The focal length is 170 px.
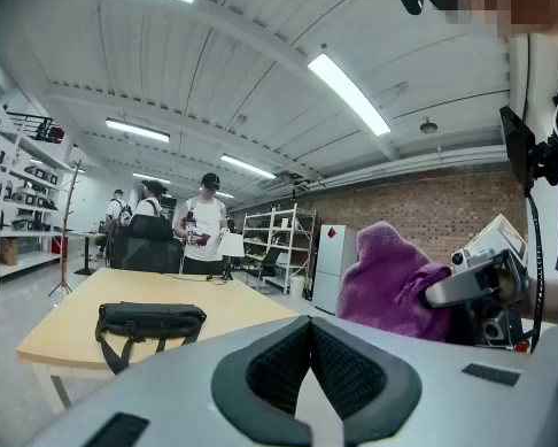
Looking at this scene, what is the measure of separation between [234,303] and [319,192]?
147.51 inches

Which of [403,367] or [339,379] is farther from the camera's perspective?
[339,379]

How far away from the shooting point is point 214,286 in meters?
1.075

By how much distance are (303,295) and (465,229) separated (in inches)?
129.90

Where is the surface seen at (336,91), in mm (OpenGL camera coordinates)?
(486, 1228, -1327)

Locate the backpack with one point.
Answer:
[149, 317]

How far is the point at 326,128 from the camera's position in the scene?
2403 mm

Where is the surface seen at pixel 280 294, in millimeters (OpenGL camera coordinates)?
(10, -1536, -3578)

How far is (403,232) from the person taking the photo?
7.675ft

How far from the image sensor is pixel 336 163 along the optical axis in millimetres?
3434

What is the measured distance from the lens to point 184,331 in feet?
1.525

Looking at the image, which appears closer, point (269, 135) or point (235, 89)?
point (235, 89)

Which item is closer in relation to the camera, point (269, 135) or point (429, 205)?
point (429, 205)

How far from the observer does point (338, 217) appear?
11.683ft

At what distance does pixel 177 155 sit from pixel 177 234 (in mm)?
3737

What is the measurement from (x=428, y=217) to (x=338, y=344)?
116.33 inches

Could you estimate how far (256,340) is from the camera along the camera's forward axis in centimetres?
7.8

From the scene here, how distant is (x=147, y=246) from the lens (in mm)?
1171
